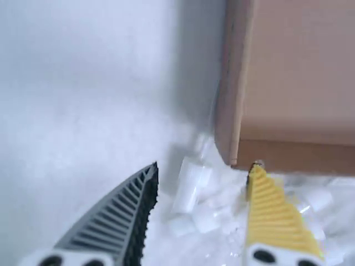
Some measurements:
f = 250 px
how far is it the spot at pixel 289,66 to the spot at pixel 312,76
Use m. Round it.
about 0.02 meters

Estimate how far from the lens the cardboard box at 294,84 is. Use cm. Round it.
about 18 centimeters

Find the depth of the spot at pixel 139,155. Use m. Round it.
about 0.19 meters

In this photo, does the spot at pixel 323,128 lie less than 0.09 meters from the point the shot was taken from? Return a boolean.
false

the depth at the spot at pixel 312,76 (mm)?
about 181 millimeters

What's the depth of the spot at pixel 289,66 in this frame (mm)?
about 180 millimeters

